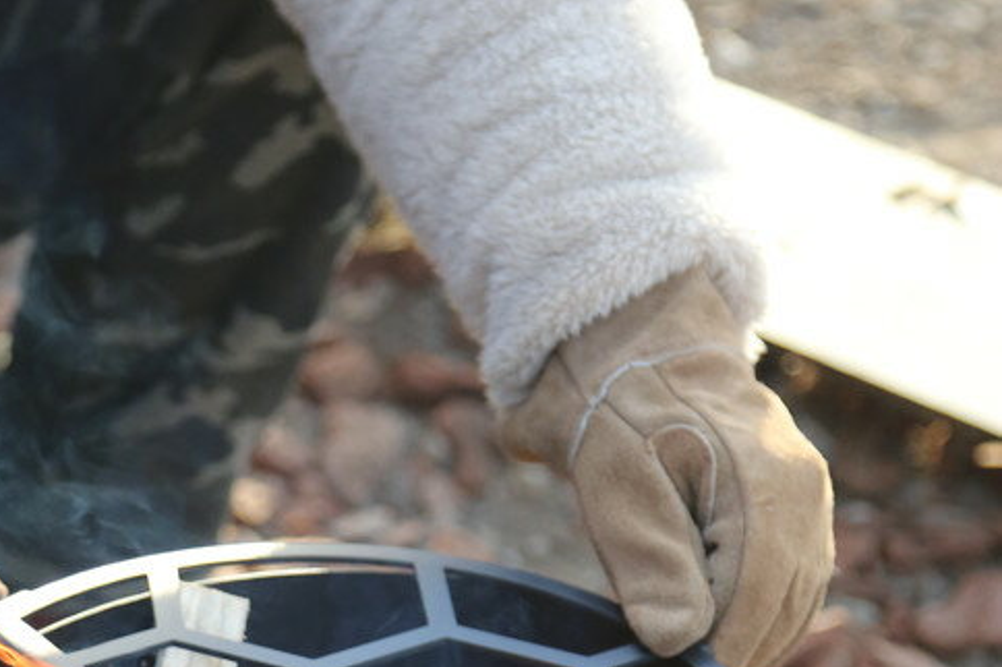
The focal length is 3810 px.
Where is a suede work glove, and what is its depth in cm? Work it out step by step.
Pixel: (686, 475)
Edge pixels: (603, 317), (781, 657)
Size in the image = √((781 − 603)² + (657 − 317)²) = 384 px
True size ≈ 14.2 cm
Distance = focal length × true size ÷ size in the image = 3810 × 14.2 ÷ 384 = 140.9 cm
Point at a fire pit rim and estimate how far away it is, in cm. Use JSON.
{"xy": [433, 583], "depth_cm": 141.2}
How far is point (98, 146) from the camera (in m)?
1.84
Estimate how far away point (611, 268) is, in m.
1.45
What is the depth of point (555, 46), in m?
1.50
